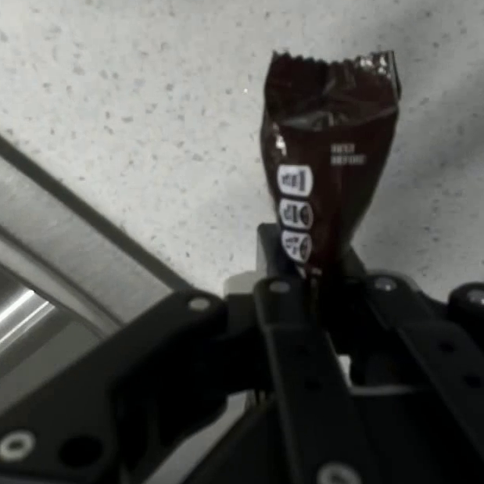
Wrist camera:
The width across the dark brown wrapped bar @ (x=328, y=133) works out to 2.8 cm.
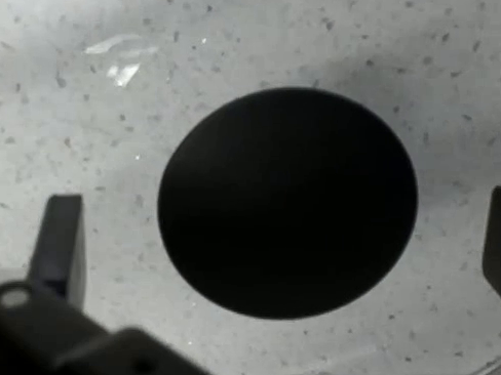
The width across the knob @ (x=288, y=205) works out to 5.8 cm.
